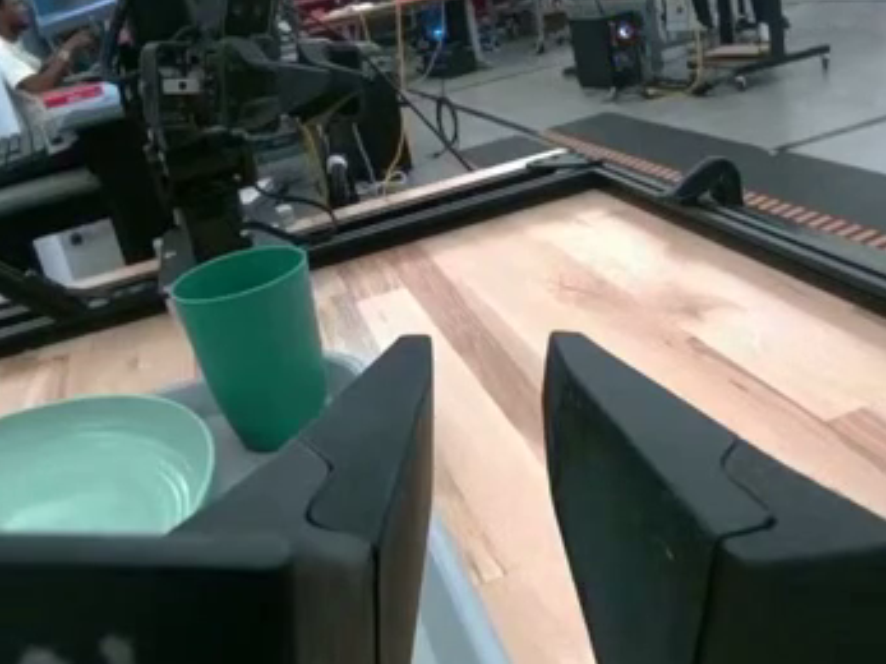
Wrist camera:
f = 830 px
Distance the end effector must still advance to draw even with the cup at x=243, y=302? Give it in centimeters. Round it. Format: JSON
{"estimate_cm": 31}
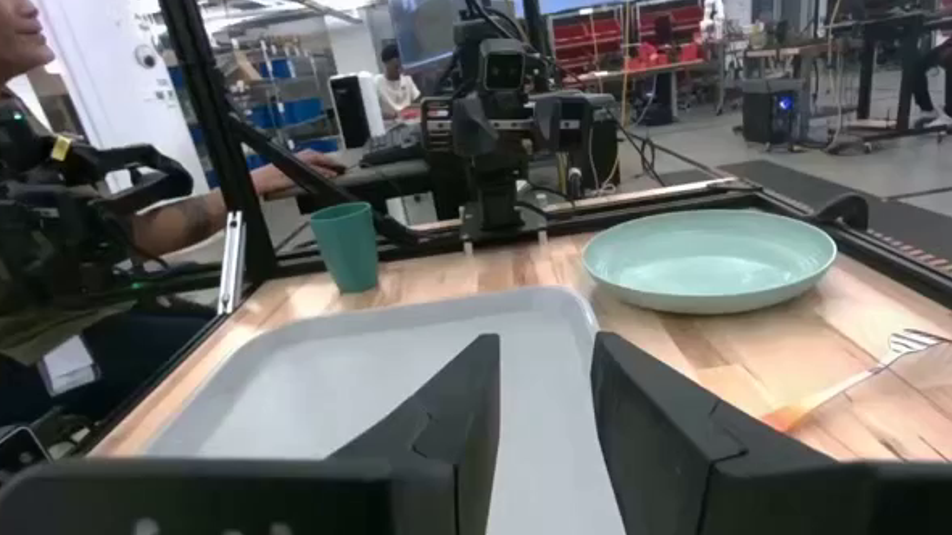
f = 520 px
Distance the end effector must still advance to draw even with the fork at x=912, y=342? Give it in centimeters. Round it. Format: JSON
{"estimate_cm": 27}
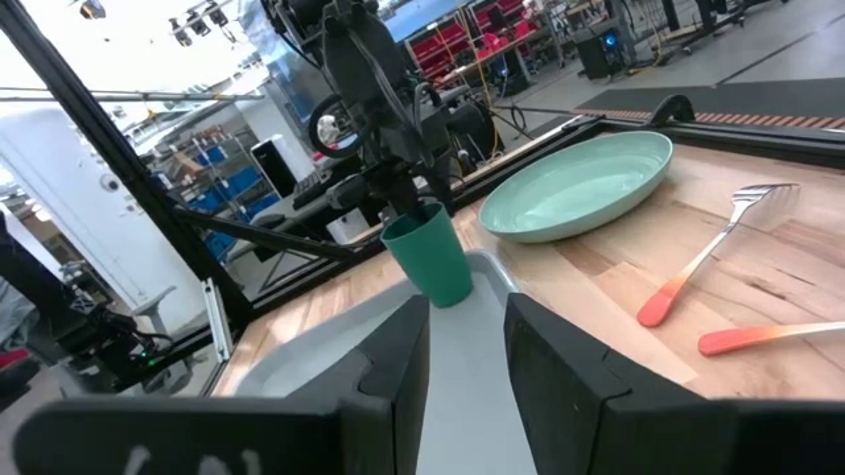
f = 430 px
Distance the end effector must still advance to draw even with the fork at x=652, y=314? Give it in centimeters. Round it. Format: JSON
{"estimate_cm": 19}
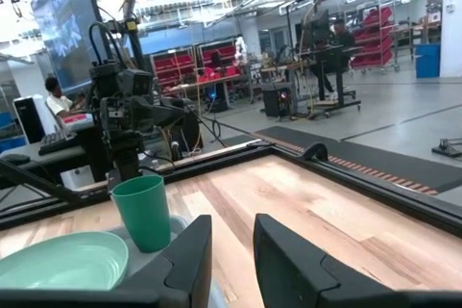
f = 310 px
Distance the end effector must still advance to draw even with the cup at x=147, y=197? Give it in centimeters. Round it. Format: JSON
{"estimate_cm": 31}
